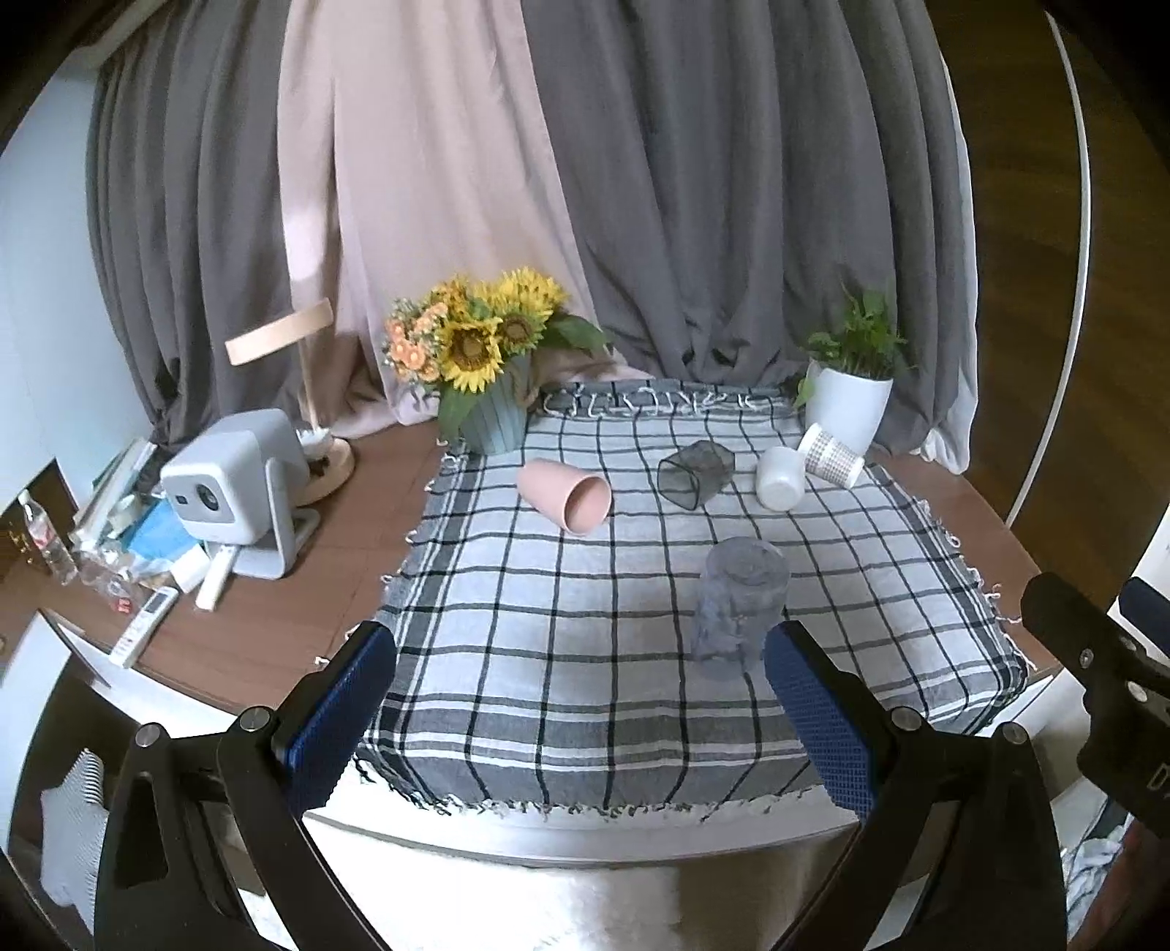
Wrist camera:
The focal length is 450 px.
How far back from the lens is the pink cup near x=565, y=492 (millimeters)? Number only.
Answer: 491
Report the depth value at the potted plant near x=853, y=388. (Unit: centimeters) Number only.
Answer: 54.1
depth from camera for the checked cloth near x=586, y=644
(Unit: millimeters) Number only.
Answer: 403
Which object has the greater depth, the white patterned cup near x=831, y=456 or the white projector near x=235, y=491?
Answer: white patterned cup
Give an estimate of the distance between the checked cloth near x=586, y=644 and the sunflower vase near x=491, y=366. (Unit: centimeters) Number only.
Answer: 34.1
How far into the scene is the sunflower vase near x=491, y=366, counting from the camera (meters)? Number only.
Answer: 0.527
